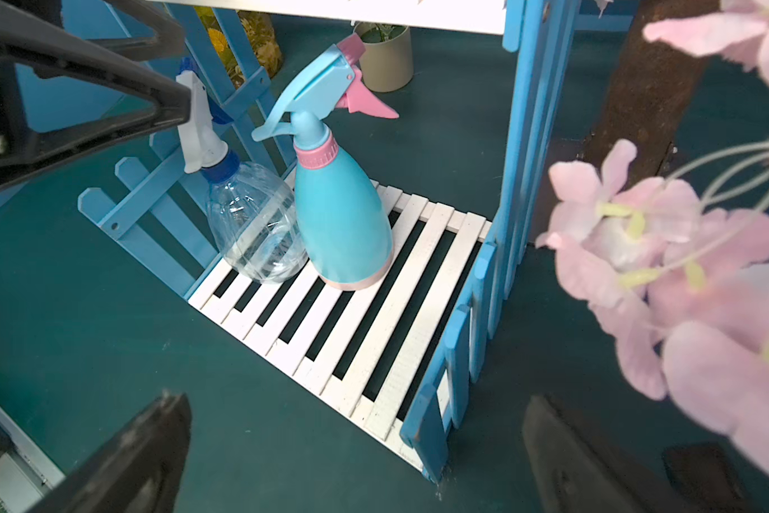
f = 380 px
Operator: Given that the teal bottle at column 345, row 221 won't move, must the shelf rack at column 525, row 63 go left or right to reach it?
Robot: left
Operator: To get to the shelf rack at column 525, row 63, which way along the depth axis does the teal bottle at column 345, row 221 move, closer to the camera or farther from it?
Robot: closer
Operator: In this photo, which way must the teal bottle at column 345, row 221 travel vertically to reach the shelf rack at column 525, row 63: up or down?
Robot: up
